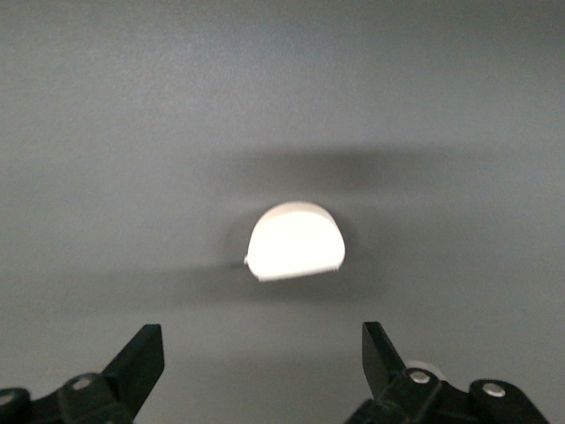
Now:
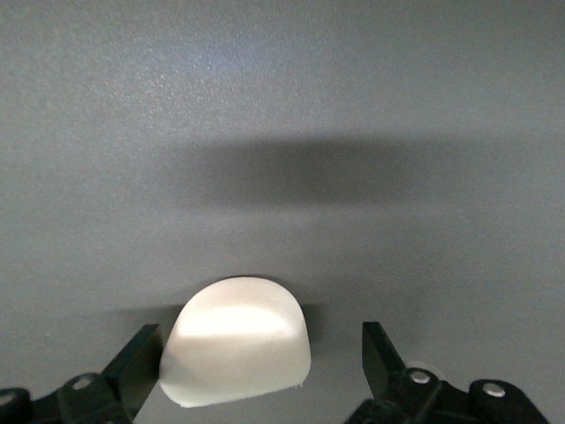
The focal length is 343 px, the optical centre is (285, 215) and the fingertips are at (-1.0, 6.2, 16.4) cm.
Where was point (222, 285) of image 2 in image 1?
[285, 206]
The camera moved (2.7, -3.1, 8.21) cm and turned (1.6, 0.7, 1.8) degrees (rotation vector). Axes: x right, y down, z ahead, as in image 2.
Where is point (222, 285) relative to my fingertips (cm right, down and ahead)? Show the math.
Same point in image 1: (285, 206)
Lens distortion: small
Corrected for the turn = (285, 206) rotated by (-1.6, -0.7, -1.8) degrees = (281, 216)
Shift in y = 216 − 285 = -69 px
Pixels from centre = 216 − 215 = 1 px
Depth = (focal length × move down − pixels from centre × move ahead) / shift = (343 × (-3.1) − 1 × 8.21) / (-69) = (-1063.3 − 8.21) / (-69) = -1071.51 / (-69) = 15.5 cm
Right of the camera = (x − centre x) × depth / focal length = (222 − 285) × 15.5 / 343 = -2.8 cm
Down from the camera = (y − centre y) × depth / focal length = (285 − 215) × 15.5 / 343 = 3.2 cm
From the fingertips = (right, down, depth) − fingertips = (-2.8, 3.2, 15.5) − (-1.0, 6.2, 16.4) = (-1.8, -3.0, -0.9) cm
Between the fingers? no
